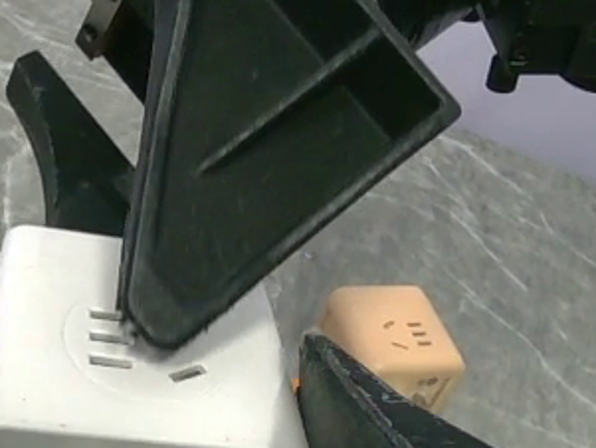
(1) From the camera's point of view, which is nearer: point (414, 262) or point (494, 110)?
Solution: point (414, 262)
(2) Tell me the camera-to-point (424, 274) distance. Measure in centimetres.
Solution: 53.9 centimetres
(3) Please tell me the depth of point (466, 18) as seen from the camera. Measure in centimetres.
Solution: 28.3 centimetres
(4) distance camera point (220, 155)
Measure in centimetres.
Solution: 14.9 centimetres
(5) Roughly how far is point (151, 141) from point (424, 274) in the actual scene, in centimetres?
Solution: 41.3 centimetres
